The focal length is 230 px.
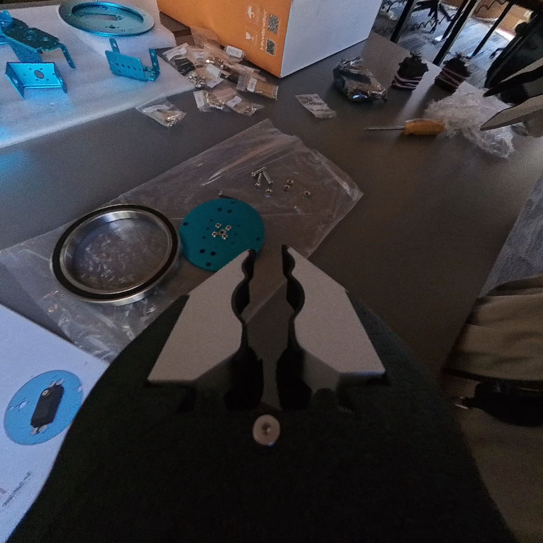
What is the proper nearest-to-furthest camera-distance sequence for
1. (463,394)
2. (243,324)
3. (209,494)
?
(209,494), (243,324), (463,394)

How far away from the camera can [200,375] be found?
0.064 metres

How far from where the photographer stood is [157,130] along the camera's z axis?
0.271m

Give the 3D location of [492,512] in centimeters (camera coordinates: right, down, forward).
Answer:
(4.1, 4.5, 4.2)

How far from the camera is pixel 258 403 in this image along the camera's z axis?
0.529ft

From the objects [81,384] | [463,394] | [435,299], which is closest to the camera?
[81,384]

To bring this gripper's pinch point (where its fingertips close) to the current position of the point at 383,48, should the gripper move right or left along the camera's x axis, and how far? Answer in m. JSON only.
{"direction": "right", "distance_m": 0.245}

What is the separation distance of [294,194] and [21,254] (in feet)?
0.817

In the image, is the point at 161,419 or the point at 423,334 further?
the point at 423,334

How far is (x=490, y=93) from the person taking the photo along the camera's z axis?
34.0 cm

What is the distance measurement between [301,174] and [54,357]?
28.2 cm

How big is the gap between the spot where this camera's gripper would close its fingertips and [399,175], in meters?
0.254

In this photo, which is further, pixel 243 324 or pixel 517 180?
pixel 517 180

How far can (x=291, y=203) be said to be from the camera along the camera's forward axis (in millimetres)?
252

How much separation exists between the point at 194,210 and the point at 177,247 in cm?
5.0

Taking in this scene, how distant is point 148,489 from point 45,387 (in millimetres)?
165

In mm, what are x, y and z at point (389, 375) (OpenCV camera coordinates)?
(34, 30, 65)

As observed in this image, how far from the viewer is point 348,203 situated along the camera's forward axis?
265 millimetres

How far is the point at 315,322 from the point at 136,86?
1.273 ft

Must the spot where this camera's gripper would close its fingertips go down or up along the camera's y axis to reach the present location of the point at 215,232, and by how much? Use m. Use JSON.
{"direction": "up", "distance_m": 0.022}

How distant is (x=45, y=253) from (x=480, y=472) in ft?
1.175

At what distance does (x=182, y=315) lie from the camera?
8.4cm

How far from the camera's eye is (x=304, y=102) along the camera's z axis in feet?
1.143

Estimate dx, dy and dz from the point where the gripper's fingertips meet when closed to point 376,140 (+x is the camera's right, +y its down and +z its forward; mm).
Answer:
(153, -177, 180)

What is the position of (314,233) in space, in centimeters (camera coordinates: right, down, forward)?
(4.5, -3.9, 23.7)

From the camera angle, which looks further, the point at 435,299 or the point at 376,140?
the point at 376,140

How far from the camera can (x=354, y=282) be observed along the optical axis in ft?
0.717
